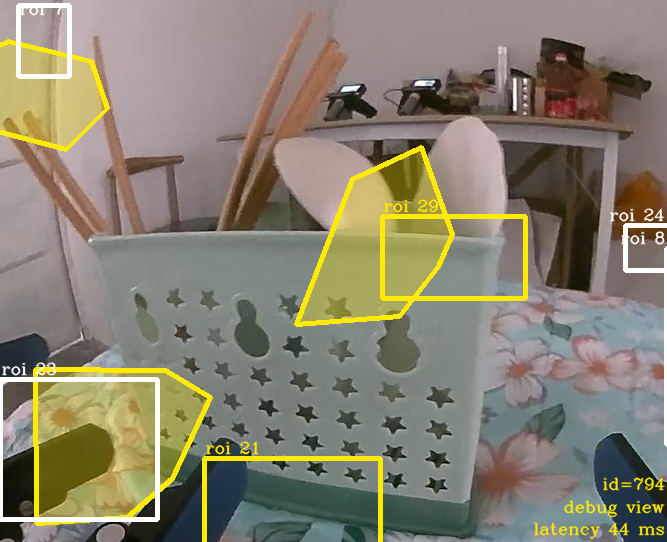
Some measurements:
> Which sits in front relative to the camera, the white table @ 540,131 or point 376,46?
white table @ 540,131
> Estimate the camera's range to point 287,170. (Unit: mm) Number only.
144
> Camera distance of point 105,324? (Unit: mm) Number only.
1652
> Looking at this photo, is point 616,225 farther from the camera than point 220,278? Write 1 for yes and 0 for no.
1
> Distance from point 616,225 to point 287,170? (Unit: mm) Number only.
1790
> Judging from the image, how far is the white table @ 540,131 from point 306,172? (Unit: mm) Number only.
908
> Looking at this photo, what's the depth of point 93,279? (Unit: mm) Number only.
1603
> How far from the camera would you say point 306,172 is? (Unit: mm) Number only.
145
